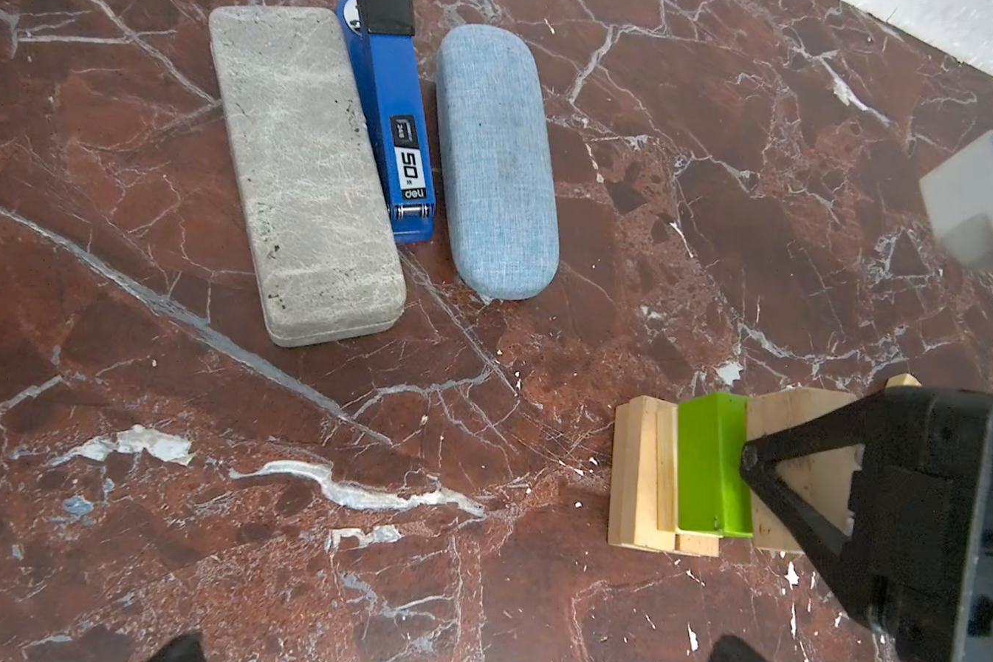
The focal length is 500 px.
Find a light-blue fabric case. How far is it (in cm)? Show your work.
Position in the image: (501, 215)
Edge pixels: (482, 25), (509, 298)
Apparent span = √((509 − 482)² + (298 − 25)²) = 274 px
Actual span ≈ 15.7 cm
Distance from the camera = focal length × actual span / apparent span = 500 × 15.7 / 274 = 28.6 cm
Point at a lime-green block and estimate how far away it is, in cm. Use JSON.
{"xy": [713, 495], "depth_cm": 22.8}
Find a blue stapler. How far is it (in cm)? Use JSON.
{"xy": [373, 15], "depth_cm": 25.1}
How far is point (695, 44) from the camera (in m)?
0.393
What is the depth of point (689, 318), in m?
0.333
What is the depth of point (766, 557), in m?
0.309
